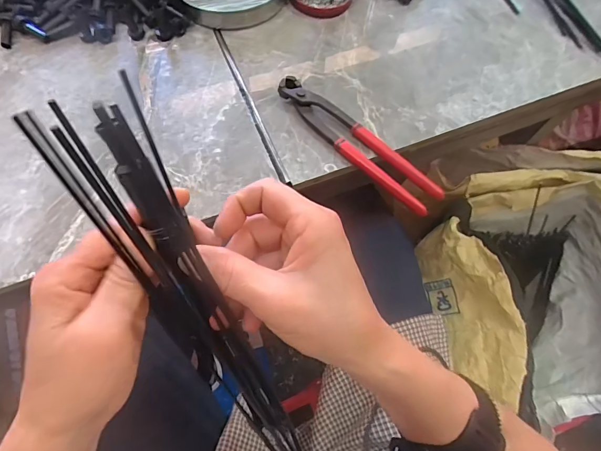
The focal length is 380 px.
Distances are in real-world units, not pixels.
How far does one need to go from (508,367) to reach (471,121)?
31.0cm

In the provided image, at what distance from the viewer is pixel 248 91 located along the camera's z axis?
0.416 m

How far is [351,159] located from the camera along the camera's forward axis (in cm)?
37.9

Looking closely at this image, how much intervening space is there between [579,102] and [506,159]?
0.117 meters

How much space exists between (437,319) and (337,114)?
0.963ft

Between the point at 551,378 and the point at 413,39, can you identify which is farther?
the point at 551,378

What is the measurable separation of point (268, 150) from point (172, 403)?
12.28 inches

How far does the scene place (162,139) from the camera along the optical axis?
392 mm

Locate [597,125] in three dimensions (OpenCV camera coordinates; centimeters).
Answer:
(96.3, -32.4, 122.3)

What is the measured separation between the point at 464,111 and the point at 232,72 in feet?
0.855

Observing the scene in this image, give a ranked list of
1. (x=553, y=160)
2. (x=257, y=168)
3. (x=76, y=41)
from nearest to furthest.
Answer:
(x=257, y=168)
(x=76, y=41)
(x=553, y=160)

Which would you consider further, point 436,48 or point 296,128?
point 436,48

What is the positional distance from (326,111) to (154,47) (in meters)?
0.216

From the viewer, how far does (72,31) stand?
43.1cm

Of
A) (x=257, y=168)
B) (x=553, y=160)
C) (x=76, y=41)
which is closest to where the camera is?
(x=257, y=168)

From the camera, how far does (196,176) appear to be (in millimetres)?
373

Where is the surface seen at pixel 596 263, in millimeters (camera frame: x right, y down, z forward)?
(482, 61, 615)

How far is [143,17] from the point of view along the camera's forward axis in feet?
1.454

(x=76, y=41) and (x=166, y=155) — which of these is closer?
(x=166, y=155)

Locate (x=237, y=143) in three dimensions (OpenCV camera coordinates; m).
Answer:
(-0.065, -0.085, 0.390)

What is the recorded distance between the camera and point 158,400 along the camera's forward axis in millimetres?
434

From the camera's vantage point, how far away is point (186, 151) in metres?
0.388

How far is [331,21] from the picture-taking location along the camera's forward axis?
1.532ft
